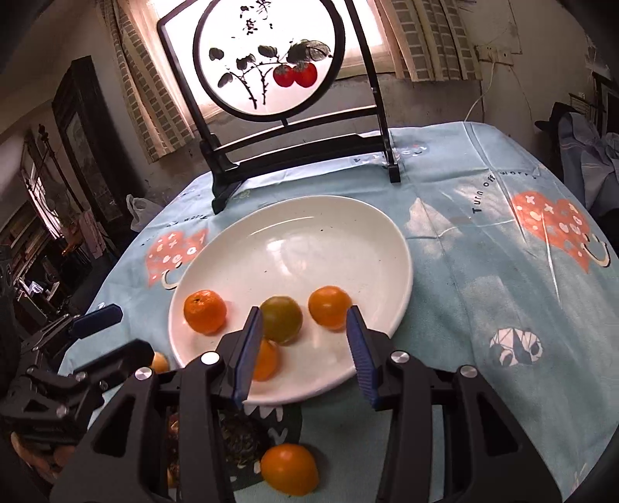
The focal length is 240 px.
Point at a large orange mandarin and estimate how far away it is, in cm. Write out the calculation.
Pixel: (329, 303)
Edge pixels: (321, 325), (335, 286)
Size in pixels = √((335 − 321)² + (325 − 286)²) = 41 px
True size ≈ 3.3 cm
Distance = focal length × true size ÷ size in pixels = 240 × 3.3 ÷ 41 = 19.3 cm
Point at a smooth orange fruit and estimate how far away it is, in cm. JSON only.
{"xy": [205, 311], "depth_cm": 20.8}
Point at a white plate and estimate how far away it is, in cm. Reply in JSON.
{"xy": [295, 247], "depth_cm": 29.0}
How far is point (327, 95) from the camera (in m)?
0.842
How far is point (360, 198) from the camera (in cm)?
33.6
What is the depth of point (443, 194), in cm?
27.4
